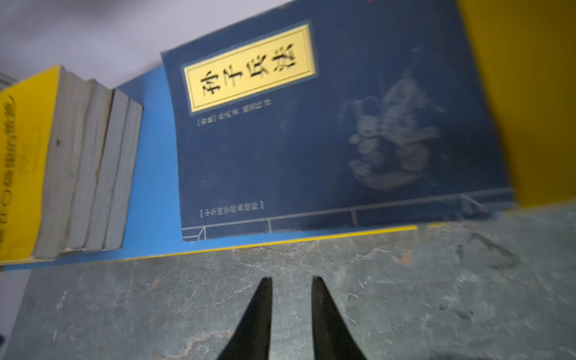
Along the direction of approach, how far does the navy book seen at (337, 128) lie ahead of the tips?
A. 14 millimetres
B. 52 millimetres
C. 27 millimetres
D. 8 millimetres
B
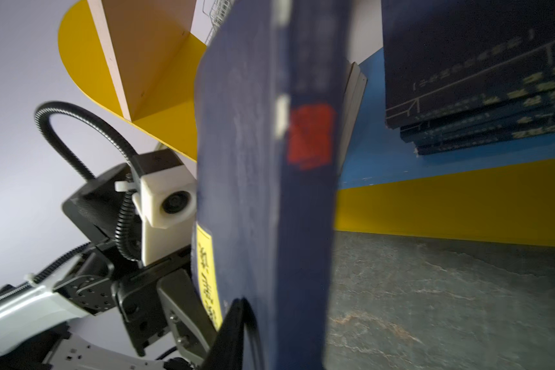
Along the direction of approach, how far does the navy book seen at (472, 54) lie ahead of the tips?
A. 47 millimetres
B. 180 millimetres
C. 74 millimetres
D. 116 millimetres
C
